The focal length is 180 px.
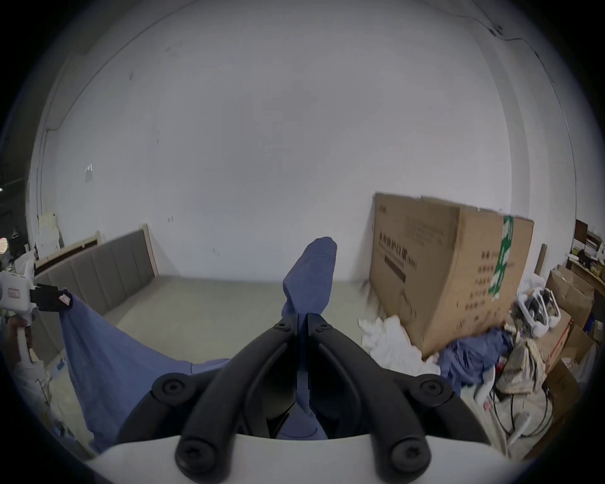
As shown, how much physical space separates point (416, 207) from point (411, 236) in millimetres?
102

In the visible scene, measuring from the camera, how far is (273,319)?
0.70 meters

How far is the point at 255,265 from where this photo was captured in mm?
1036

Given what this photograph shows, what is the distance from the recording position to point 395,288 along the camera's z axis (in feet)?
2.13

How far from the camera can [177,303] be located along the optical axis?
75.4 centimetres

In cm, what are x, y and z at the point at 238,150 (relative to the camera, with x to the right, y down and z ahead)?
(-34.8, -49.9, 85.0)

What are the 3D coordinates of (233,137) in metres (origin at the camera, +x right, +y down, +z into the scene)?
(-0.380, -0.577, 0.826)

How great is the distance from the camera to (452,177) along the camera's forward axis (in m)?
0.83

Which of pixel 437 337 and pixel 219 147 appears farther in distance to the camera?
pixel 219 147

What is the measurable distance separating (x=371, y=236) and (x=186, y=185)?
114.4cm

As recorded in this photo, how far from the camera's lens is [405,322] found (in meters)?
0.54

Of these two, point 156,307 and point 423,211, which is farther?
point 156,307

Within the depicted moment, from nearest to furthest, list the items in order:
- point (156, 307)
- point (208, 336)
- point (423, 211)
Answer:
point (423, 211)
point (208, 336)
point (156, 307)

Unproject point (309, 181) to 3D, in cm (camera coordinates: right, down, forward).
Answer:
(3.9, -31.3, 89.2)

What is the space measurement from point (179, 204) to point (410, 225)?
123.4cm

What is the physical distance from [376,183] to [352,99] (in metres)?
0.49

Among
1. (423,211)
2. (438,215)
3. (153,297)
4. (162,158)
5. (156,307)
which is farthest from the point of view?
(162,158)

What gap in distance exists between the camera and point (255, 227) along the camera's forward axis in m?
0.97

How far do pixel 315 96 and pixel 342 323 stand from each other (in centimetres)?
111.1

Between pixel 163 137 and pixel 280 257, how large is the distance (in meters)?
1.13

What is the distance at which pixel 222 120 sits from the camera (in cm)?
79.5

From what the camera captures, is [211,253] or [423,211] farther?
[211,253]

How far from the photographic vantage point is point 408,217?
55.6 centimetres
